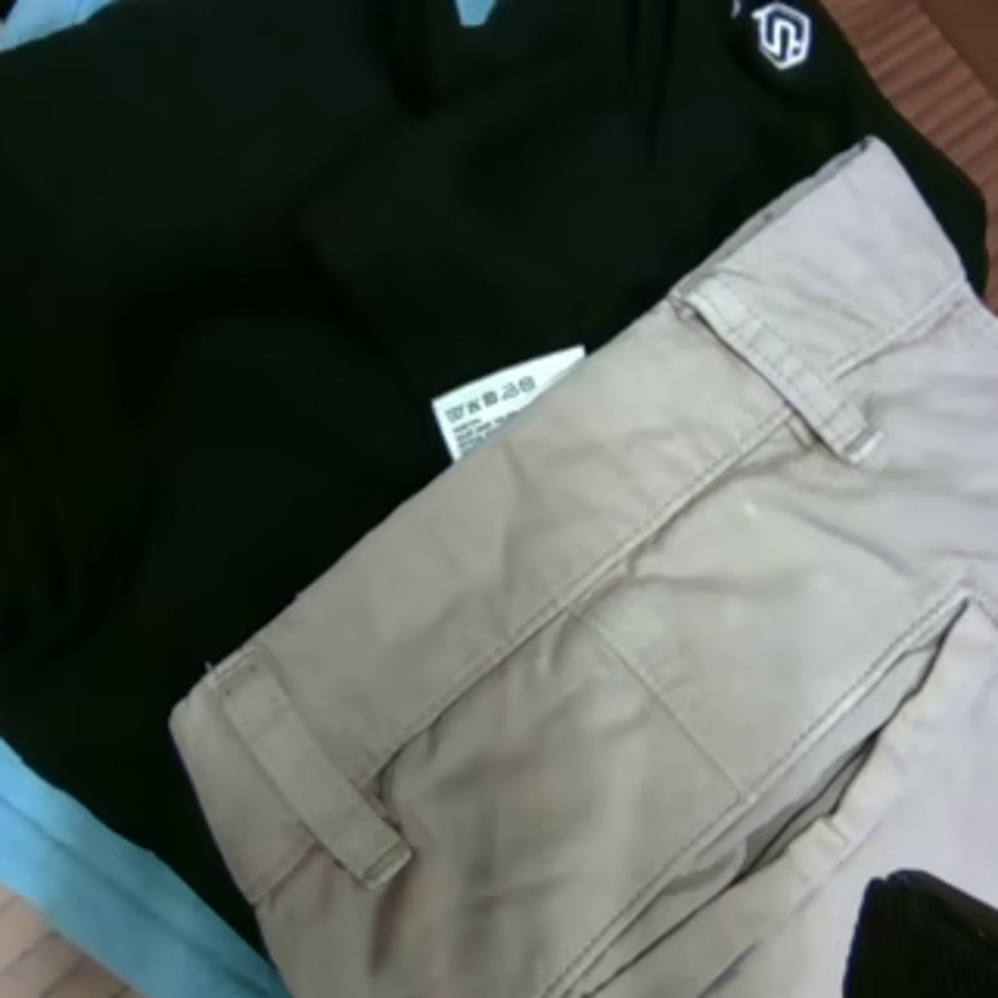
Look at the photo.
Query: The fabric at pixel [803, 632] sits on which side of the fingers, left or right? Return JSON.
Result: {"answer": "right"}
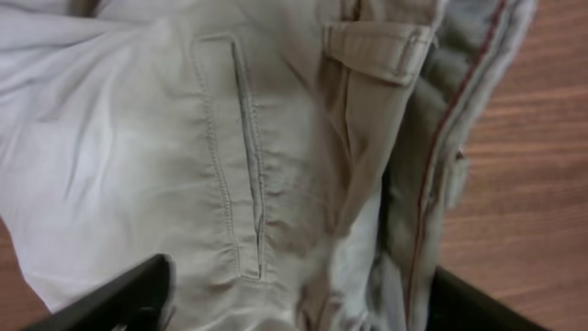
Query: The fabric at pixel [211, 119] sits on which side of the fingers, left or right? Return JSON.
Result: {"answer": "left"}
